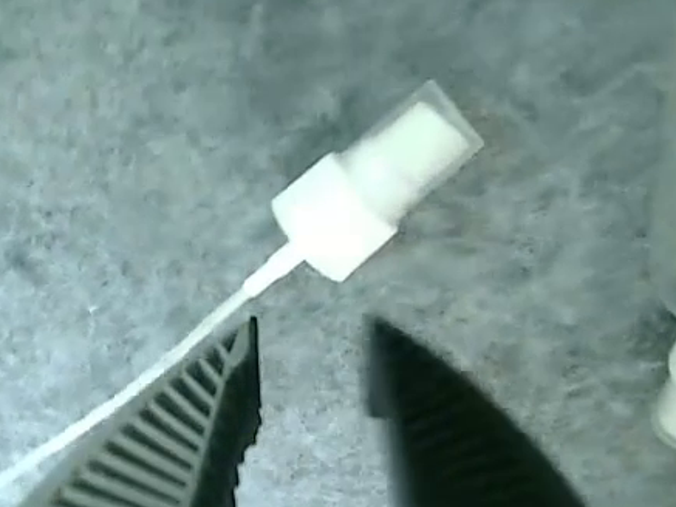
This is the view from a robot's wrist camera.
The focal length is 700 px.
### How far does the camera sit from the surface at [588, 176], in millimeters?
166 millimeters

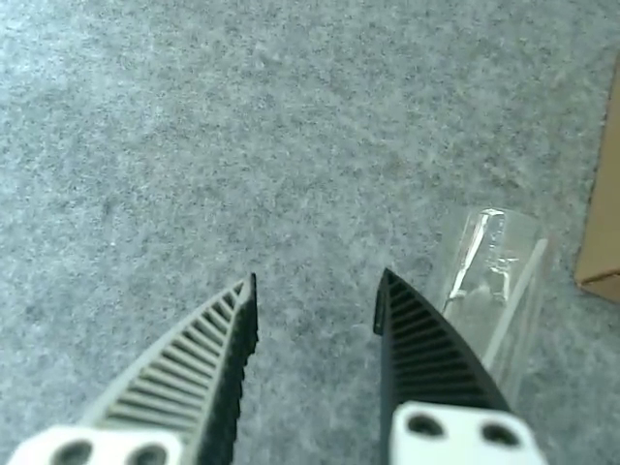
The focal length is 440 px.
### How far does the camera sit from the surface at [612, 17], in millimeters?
241 millimeters

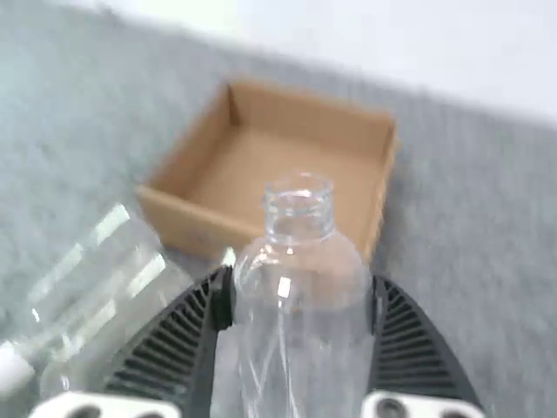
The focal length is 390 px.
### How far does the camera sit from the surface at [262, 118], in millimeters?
364 millimeters

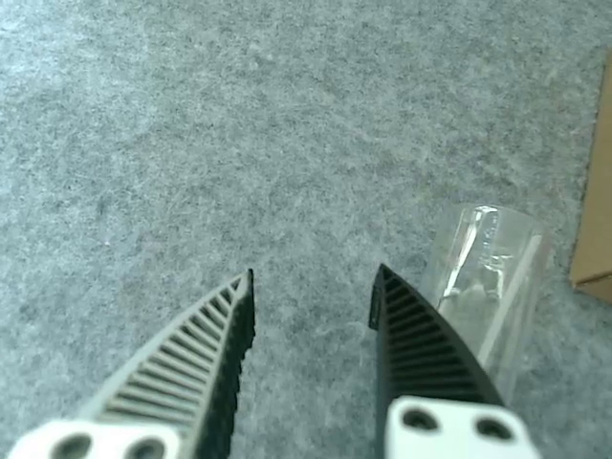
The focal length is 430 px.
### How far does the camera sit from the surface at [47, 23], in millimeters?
216 millimeters

